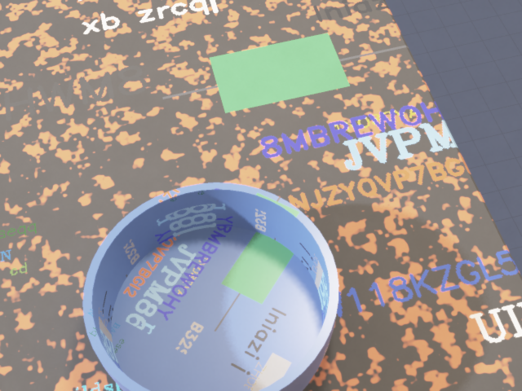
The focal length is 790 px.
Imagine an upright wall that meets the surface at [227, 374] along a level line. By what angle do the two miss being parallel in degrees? 90
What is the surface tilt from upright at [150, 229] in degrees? 5
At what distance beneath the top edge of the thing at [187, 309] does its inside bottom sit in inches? 1.5
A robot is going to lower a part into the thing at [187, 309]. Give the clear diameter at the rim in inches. 5.1
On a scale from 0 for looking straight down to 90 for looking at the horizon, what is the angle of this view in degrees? 34
